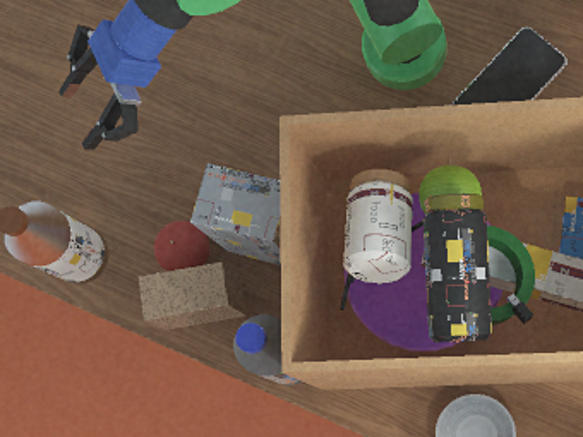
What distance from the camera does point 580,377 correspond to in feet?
3.913

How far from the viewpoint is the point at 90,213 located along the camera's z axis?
140.1cm

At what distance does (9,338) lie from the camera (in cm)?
215.3

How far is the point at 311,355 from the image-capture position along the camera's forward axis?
1186 mm

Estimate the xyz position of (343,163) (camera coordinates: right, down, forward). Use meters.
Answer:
(0.060, -0.062, 1.274)

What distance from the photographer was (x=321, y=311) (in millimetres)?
1263

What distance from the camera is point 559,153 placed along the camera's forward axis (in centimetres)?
123.4

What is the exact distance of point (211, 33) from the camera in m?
1.422

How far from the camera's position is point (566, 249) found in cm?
124.2

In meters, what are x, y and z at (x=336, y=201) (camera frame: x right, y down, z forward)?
(0.054, -0.020, 1.337)

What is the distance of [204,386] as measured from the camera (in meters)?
2.054
